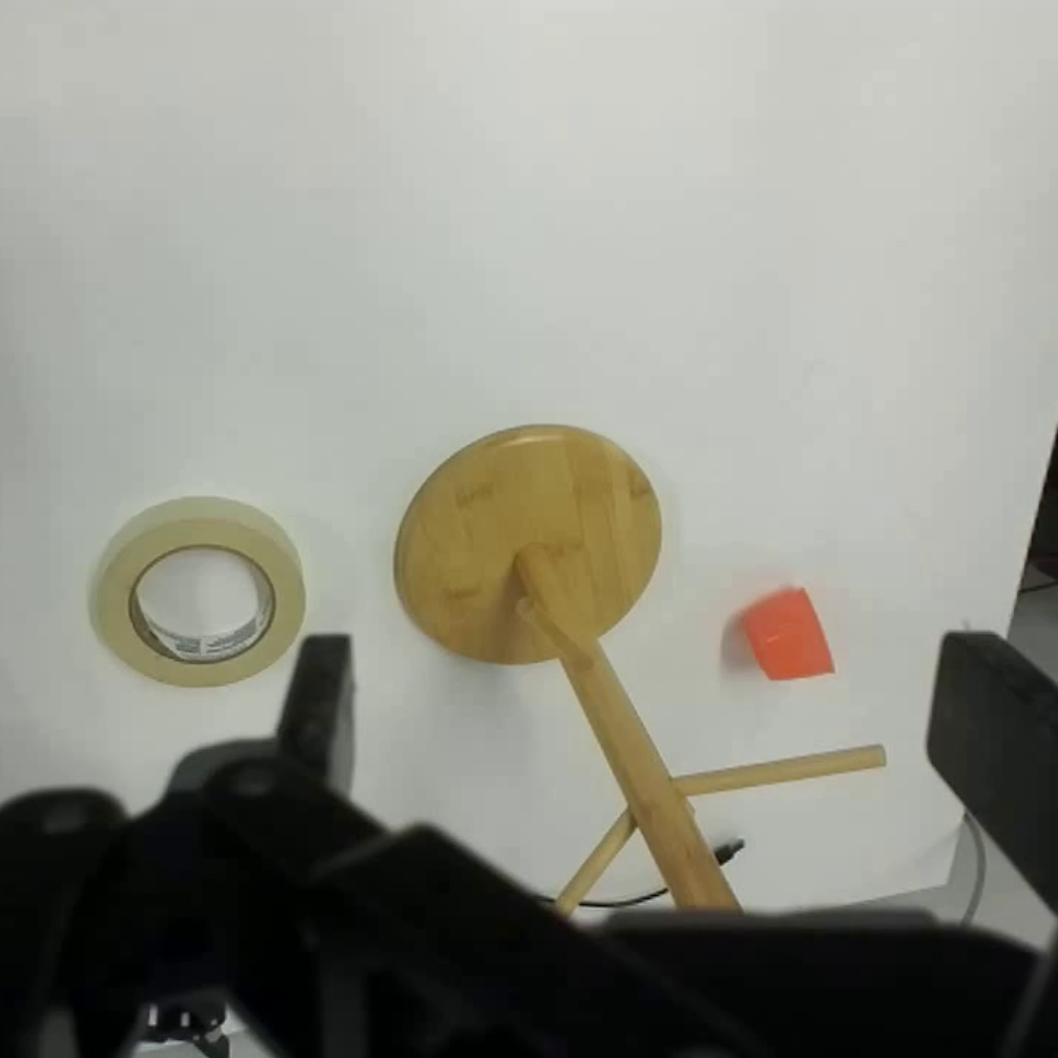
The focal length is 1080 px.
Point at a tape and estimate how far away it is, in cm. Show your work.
Location: (187, 523)
Edge pixels: (91, 592), (304, 592)
Size in the image = 304 - 91 = 213 px
Physical size ≈ 11.9 cm
Depth = focal length × physical size / size in the image = 1080 × 11.9 / 213 = 60.3 cm
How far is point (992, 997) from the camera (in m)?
0.086
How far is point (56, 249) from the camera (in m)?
0.519
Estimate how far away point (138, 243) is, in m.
0.524
